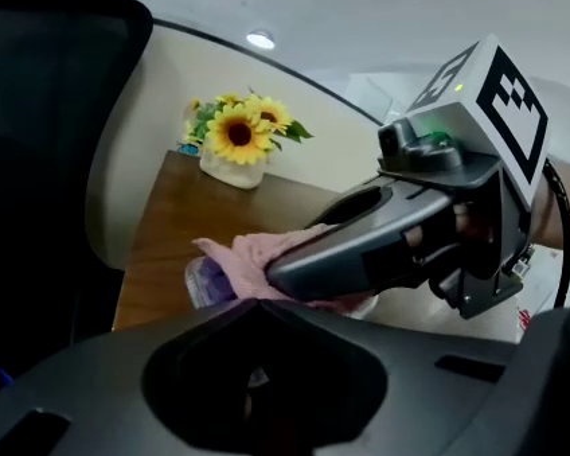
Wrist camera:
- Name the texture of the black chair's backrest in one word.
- Mesh
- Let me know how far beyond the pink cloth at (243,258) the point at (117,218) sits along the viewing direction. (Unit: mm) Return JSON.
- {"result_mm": 283}
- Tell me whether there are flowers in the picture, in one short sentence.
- Yes, there are yellow flowers in the picture.
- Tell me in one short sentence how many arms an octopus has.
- An octopus has eight arms.
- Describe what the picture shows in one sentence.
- A grey gripper device with a black-and-white marker cube holds a pink cloth over a clear container on a wooden table, with sunflowers in a white pot behind it and a black chair to the left.
